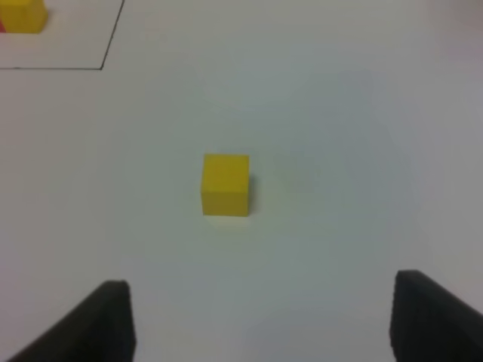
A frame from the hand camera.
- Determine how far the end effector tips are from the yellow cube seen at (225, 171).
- 0.274m
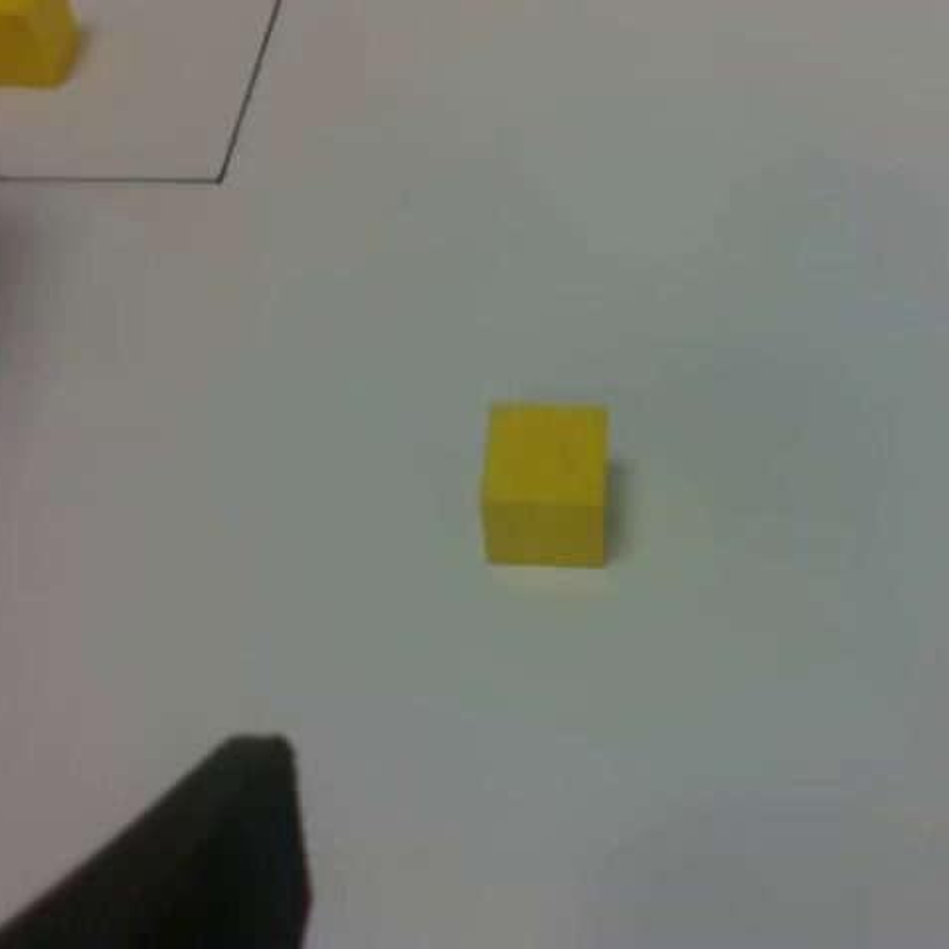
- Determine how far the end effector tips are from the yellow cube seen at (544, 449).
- 0.274m
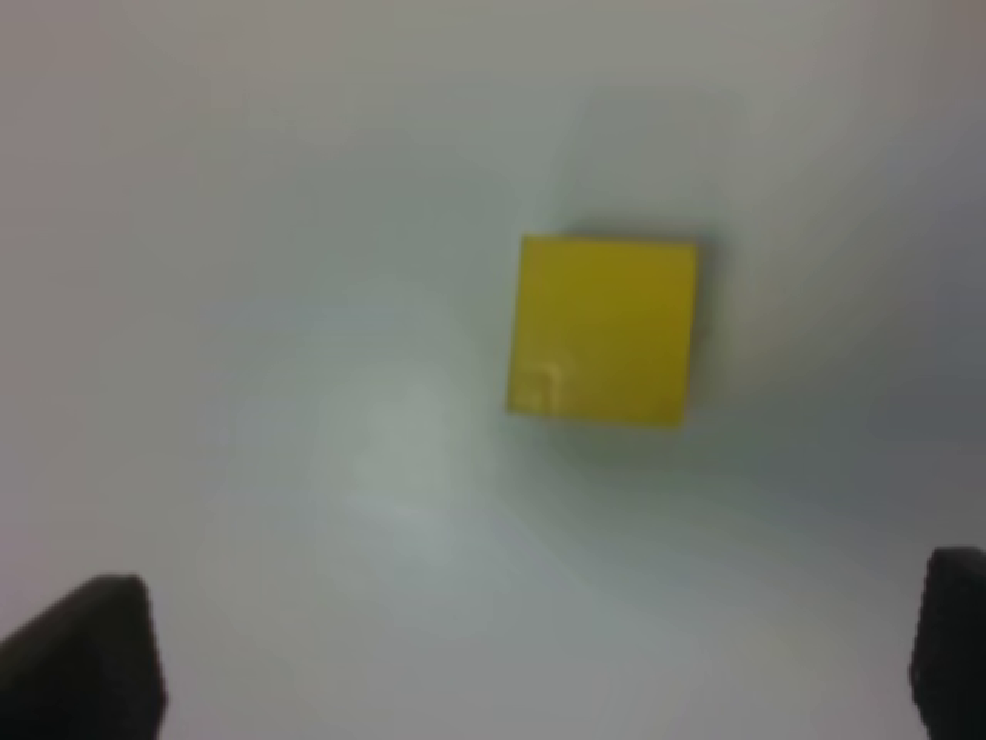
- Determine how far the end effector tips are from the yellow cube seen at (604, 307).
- 0.102m
